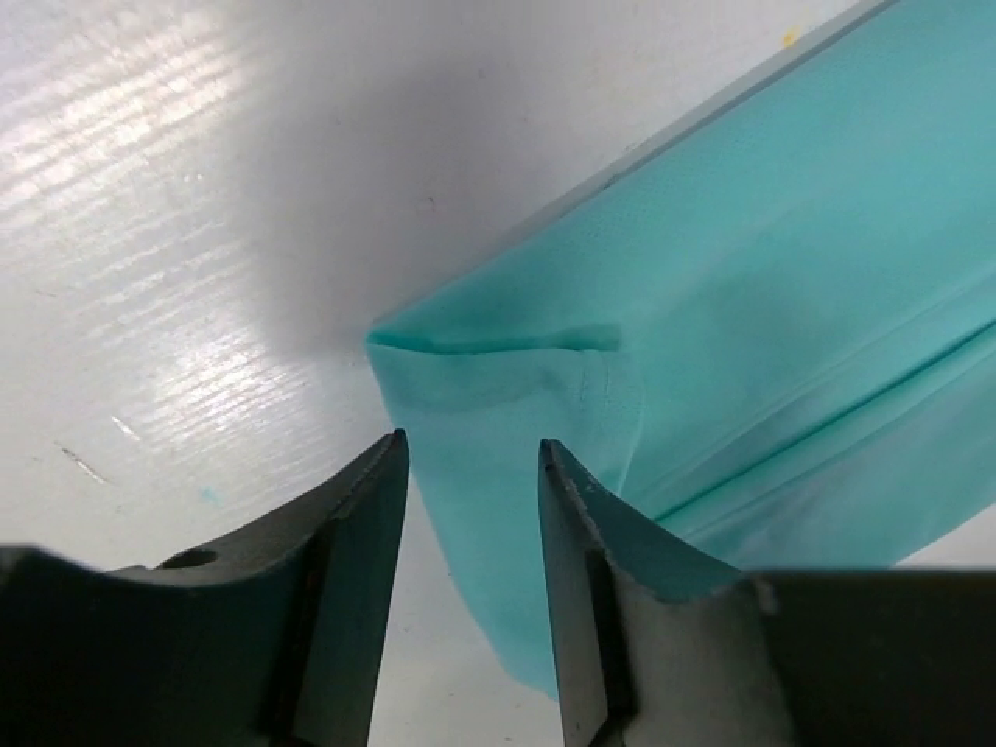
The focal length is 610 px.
[request] Tell me which way, left or right, the TCP should go for the fabric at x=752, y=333.
[reply] right
[request] From the tips of the fingers, how far forward along the approach axis is the fabric? Report lengths in millimeters. Just the number.
[reply] 54
